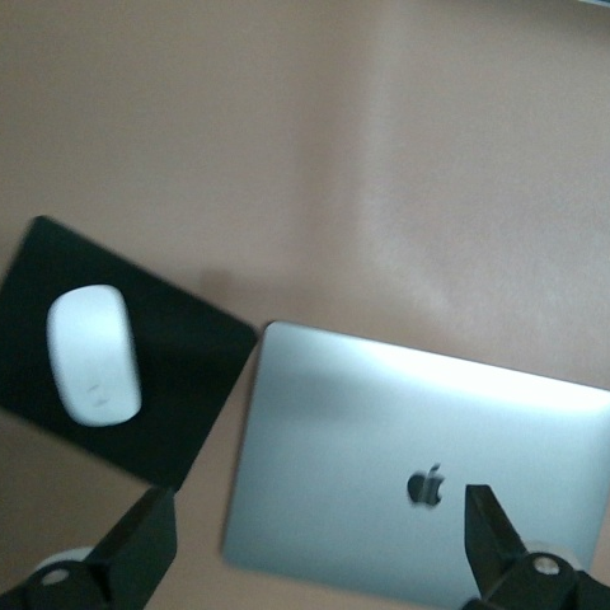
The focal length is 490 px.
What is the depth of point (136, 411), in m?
0.398
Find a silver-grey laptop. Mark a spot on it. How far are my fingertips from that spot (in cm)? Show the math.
Where the fingertips would meet: pixel (322, 496), depth ≈ 16.4 cm
Silver-grey laptop: pixel (370, 435), depth ≈ 40.1 cm
Forward = object depth − fingertip depth = 40.1 − 16.4 = 23.7 cm
Right of the fingertips ≈ 2.4 cm
Down from the fingertips ≈ 3.9 cm
Distance = √(forward² + right² + down²) = √(23.7² + 2.4² + 3.9²) = 24.1 cm
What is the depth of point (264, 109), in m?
0.390
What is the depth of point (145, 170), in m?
0.393
